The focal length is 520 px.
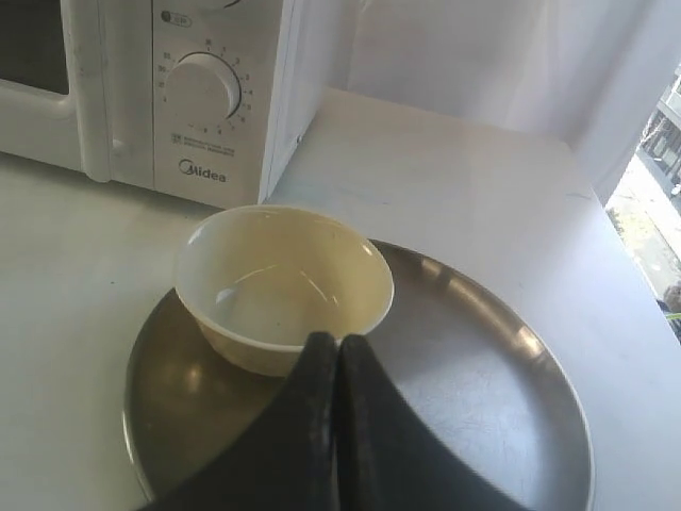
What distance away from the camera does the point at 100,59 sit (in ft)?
1.100

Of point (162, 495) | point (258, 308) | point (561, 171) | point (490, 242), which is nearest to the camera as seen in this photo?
point (162, 495)

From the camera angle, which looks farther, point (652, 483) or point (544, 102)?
point (544, 102)

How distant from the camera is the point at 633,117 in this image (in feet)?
2.473

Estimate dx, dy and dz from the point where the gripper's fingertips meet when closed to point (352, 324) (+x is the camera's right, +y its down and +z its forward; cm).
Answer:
(0.9, 2.3, 20.4)

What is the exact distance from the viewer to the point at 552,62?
749 millimetres

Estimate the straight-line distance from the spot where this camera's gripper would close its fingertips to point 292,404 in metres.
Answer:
0.036

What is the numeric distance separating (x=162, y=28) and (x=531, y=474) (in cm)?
33.3

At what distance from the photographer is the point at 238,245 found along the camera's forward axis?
0.342m

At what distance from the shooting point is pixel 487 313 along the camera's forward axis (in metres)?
0.370

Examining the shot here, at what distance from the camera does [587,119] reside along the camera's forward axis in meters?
0.776

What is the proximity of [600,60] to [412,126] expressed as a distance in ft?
0.946

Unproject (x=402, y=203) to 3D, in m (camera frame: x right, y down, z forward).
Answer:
(0.061, -0.030, 0.505)

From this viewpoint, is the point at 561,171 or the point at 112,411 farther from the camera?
the point at 561,171

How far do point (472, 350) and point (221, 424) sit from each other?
16.8 centimetres

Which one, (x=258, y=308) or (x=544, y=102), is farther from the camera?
(x=544, y=102)

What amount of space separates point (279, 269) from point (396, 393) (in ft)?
0.906

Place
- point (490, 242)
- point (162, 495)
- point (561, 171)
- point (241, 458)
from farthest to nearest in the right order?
1. point (561, 171)
2. point (490, 242)
3. point (162, 495)
4. point (241, 458)

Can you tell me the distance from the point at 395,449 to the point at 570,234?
0.494 m

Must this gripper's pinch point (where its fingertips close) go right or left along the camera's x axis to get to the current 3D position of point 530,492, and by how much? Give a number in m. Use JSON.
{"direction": "right", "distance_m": 0.098}

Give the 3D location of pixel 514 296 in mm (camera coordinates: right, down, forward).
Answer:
(138, 48, 414)

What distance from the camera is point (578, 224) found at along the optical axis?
536 mm

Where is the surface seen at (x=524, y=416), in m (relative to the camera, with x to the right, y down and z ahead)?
(0.107, 0.106, 0.307)

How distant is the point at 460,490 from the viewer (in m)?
0.064

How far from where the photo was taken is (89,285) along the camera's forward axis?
33.9cm

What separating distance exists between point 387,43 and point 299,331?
57.8cm

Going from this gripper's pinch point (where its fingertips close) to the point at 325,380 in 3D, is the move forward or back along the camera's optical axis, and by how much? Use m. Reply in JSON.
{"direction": "back", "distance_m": 0.027}
